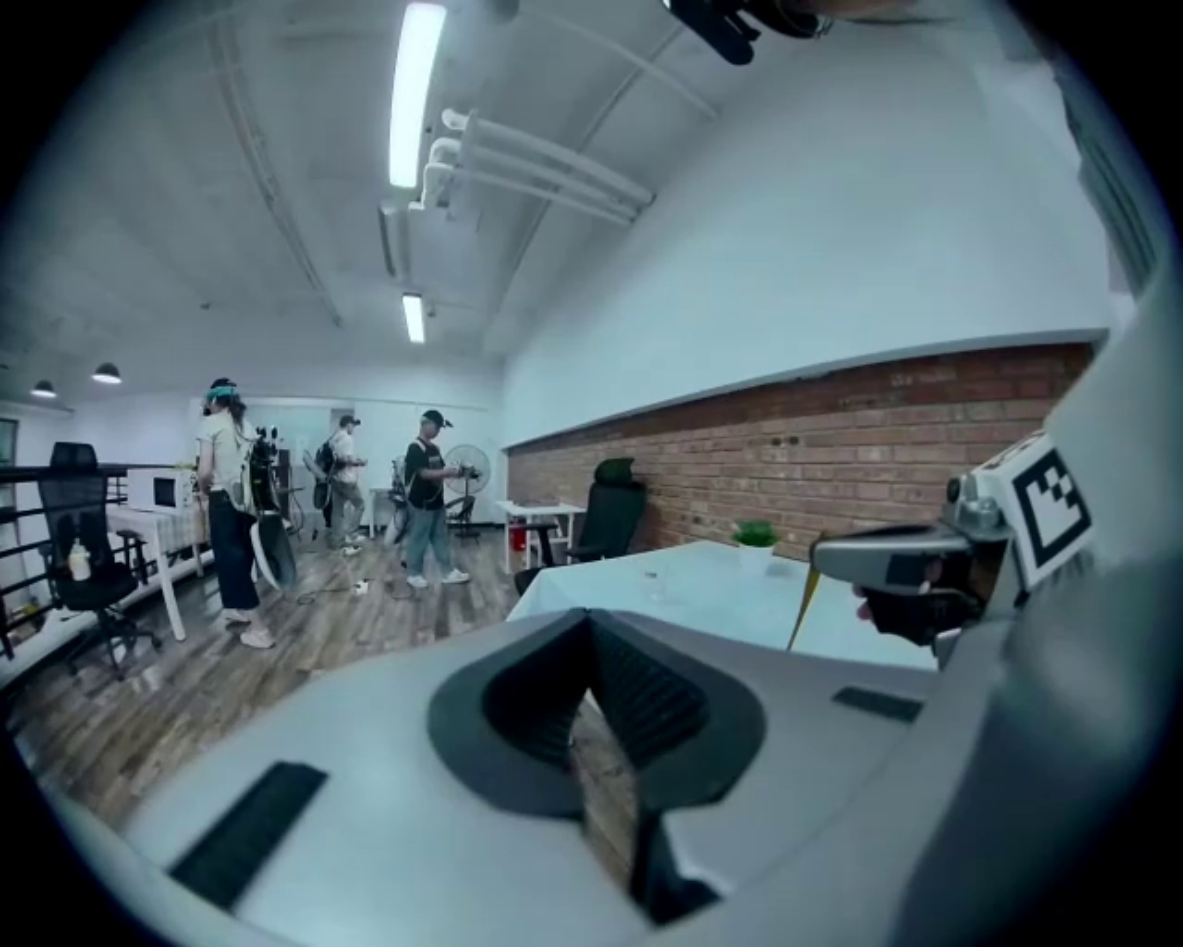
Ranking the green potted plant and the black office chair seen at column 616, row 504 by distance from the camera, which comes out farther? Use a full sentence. Of the green potted plant and the black office chair seen at column 616, row 504, the one farther from the camera is the black office chair.
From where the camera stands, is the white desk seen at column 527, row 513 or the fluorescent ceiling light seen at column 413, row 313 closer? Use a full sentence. Weighing the white desk seen at column 527, row 513 against the fluorescent ceiling light seen at column 413, row 313 for camera distance, the nearer is the white desk.
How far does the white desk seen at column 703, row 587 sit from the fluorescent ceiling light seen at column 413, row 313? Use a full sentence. A straight line from the fluorescent ceiling light seen at column 413, row 313 to the white desk seen at column 703, row 587 would be 144.3 inches long.
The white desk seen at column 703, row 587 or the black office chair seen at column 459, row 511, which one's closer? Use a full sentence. Between the white desk seen at column 703, row 587 and the black office chair seen at column 459, row 511, the nearer to the camera turns out to be the white desk.
